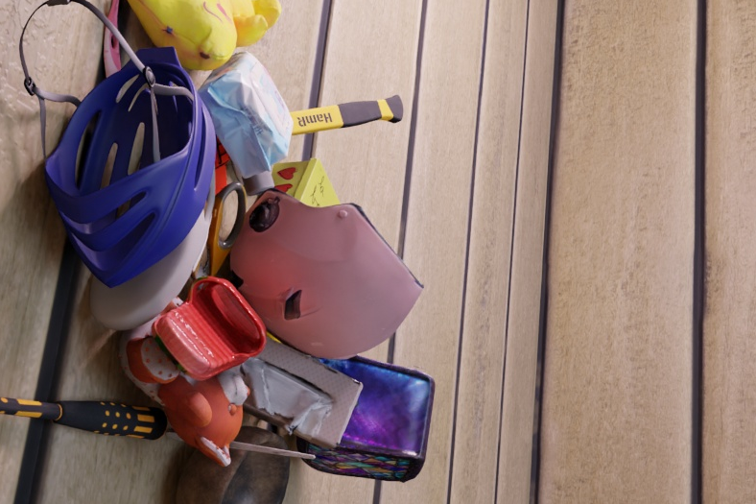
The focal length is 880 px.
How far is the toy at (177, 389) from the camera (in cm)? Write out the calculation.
Edge pixels: (122, 339), (240, 429)
Actual span ≈ 15.7 cm
Apparent span = √((240 - 122)² + (429 - 339)²) = 148 px
Depth = focal length × actual span / apparent span = 880 × 15.7 / 148 = 93.4 cm
